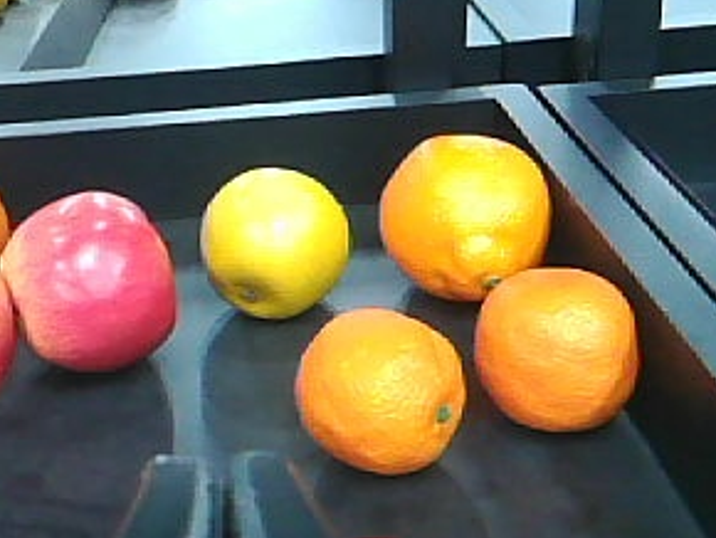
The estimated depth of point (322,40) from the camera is 1.098 m.
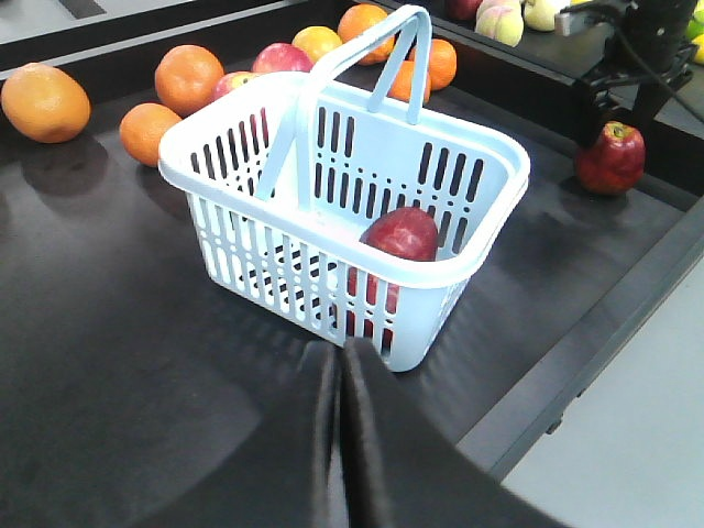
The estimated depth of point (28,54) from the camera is 0.763 m.
